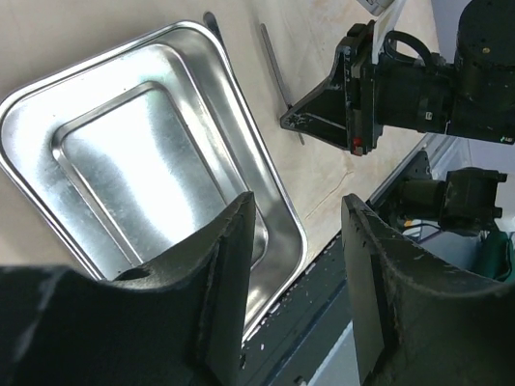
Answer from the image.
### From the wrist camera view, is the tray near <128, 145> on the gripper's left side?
yes

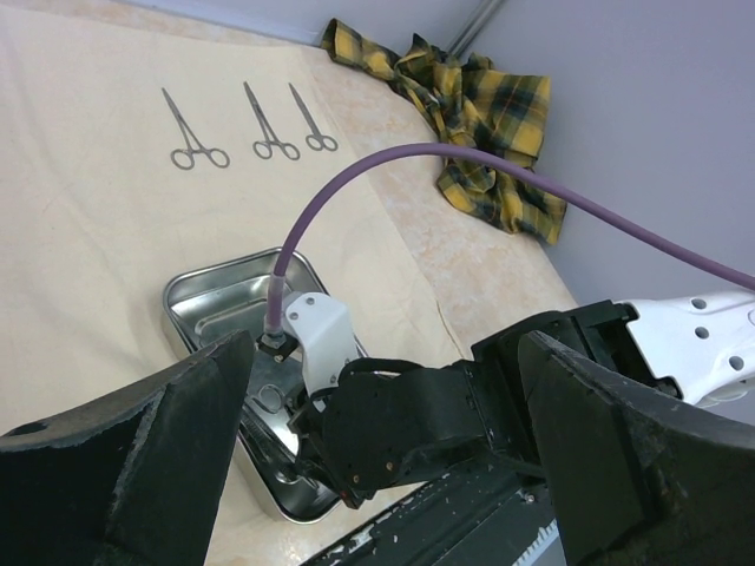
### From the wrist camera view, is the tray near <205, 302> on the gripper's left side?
yes

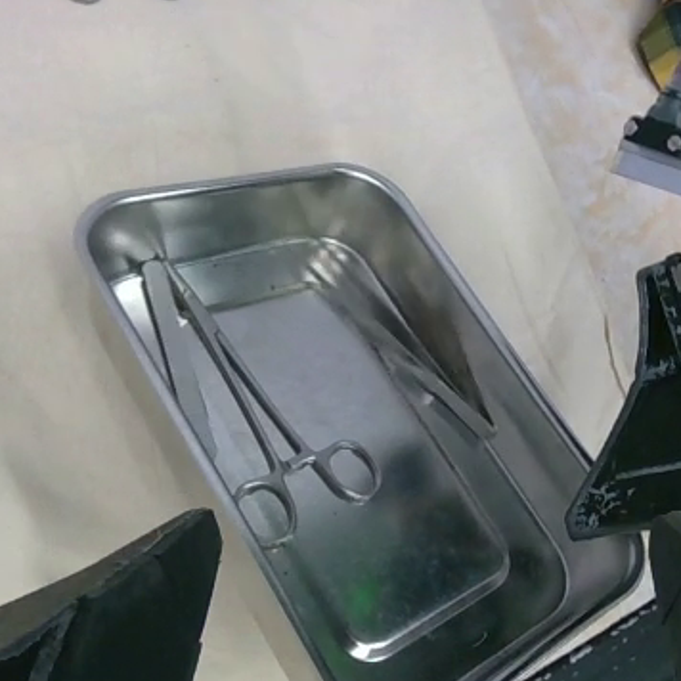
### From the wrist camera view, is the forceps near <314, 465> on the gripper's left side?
yes

